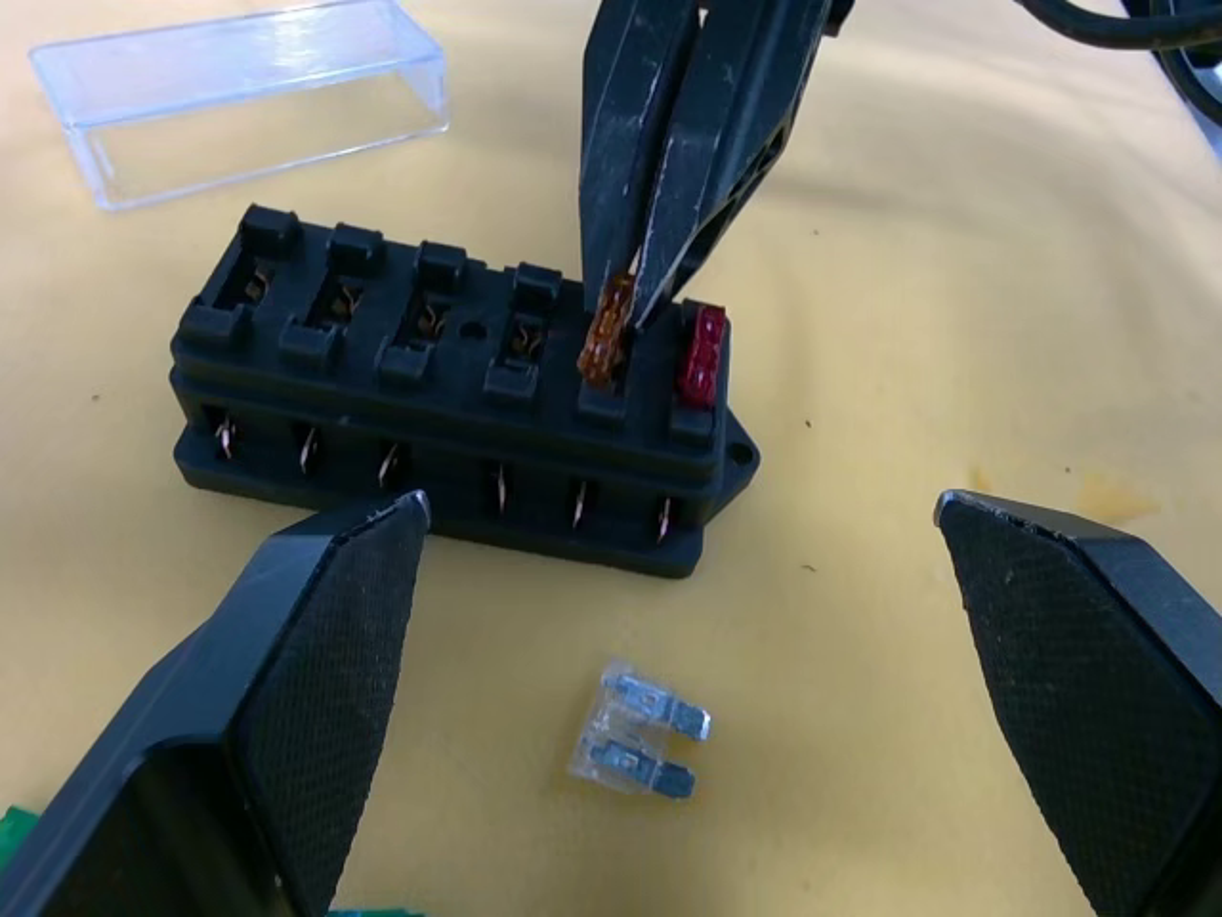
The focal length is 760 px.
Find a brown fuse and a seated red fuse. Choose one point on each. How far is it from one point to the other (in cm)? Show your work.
Brown fuse: at (608, 335), depth ≈ 12.4 cm
Seated red fuse: at (703, 354), depth ≈ 13.1 cm
Gap in the image plane ≈ 1.7 cm
Depth gap = 13.1 - 12.4 = 0.7 cm
Straight-line distance = sqrt(gap in the image plane^2 + depth gap^2) = sqrt(1.7^2 + 0.7^2) = 1.8 cm
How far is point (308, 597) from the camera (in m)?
0.069
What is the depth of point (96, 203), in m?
0.180
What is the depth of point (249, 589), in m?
0.069
